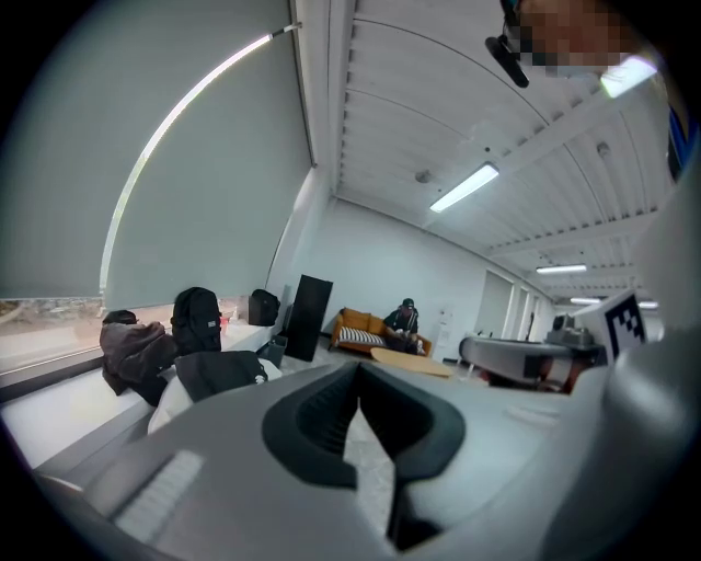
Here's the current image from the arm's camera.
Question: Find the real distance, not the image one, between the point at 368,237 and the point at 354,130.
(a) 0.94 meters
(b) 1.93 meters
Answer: (b) 1.93 meters

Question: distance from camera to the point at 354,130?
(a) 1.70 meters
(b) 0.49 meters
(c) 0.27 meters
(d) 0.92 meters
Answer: (a) 1.70 meters

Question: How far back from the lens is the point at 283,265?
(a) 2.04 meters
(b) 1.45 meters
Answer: (a) 2.04 meters

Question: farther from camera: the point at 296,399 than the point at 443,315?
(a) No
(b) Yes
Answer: (a) No

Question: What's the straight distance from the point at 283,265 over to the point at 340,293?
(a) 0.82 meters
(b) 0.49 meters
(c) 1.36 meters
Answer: (c) 1.36 meters

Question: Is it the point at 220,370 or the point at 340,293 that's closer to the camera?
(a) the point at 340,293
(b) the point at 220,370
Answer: (b) the point at 220,370

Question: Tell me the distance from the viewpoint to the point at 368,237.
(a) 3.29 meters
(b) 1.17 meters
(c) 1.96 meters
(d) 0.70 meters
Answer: (a) 3.29 meters

